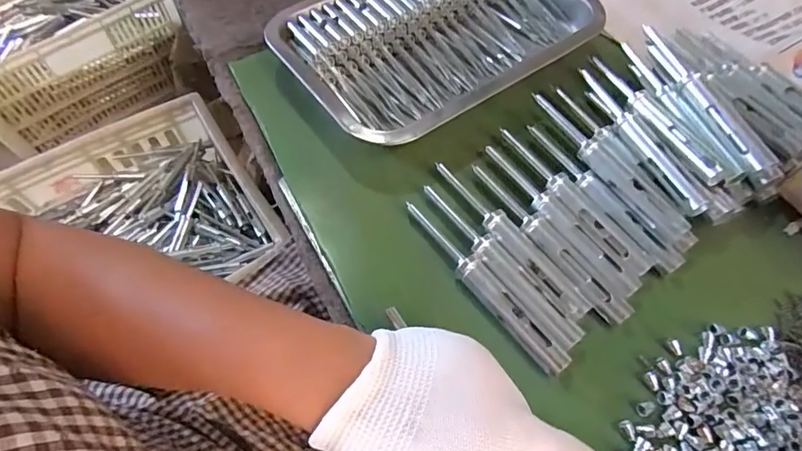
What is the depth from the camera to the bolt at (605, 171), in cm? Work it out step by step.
Edge pixels: (537, 93), (683, 263)
Actual span across the view ≈ 15.8 cm
Span in the image = sqrt((683 - 537)^2 + (263 - 93)^2) = 224 px
Focal length ≈ 480 px
Distance from the camera = focal length * actual span / span in the image = 480 * 15.8 / 224 = 33.9 cm
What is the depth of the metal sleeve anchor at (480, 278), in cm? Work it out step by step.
Edge pixels: (408, 202), (562, 370)
Actual span across the view ≈ 14.7 cm
Span in the image = sqrt((562 - 408)^2 + (370 - 202)^2) = 228 px
Distance from the camera = focal length * actual span / span in the image = 480 * 14.7 / 228 = 30.9 cm
